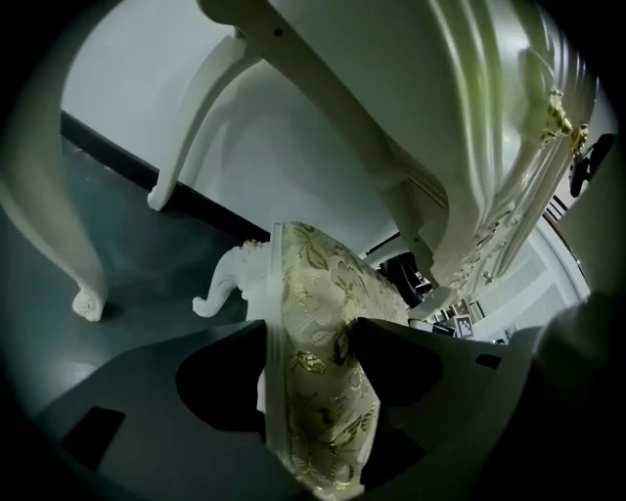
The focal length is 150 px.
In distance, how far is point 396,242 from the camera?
0.69 m

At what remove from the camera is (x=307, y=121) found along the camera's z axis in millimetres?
323

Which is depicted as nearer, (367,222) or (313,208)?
(313,208)

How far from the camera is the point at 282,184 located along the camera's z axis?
454mm

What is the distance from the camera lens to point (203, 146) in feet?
1.03

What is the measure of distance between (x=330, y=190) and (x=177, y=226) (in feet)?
1.77

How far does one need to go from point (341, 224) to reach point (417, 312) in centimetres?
48.4

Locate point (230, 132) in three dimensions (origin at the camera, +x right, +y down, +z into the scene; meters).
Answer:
(-0.220, -0.308, 0.307)

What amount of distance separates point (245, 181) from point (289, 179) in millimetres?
140

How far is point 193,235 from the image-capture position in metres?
0.43

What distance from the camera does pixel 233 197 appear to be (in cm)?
45.5

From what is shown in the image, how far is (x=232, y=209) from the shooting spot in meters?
0.49

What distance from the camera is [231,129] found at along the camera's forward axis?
302 mm

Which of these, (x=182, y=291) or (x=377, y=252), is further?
(x=377, y=252)

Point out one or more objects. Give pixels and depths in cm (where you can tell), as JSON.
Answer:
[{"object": "white wall", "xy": [285, 167], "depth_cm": 41.5}, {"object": "stool leg", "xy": [228, 284]}]

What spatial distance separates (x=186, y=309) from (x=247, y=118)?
20.75 inches

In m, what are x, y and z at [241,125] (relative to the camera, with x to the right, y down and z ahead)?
(-0.188, -0.319, 0.301)

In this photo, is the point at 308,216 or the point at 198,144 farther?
the point at 308,216
